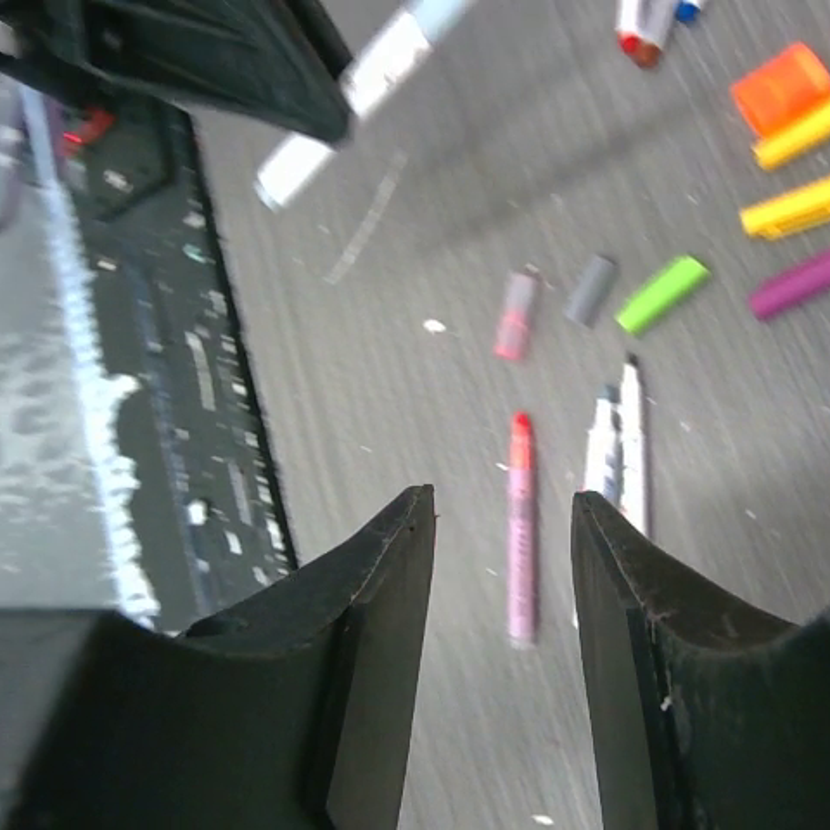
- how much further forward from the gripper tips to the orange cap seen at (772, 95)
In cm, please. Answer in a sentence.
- Moving straight along its axis, the tool tip reaches the level of the orange cap seen at (772, 95) after 19.4 cm.
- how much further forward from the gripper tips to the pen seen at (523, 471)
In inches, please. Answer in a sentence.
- Projected onto the approach axis, the distance from the fingertips to the pen seen at (523, 471) comes to 3.9 in.
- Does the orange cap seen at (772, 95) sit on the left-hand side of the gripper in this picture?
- no
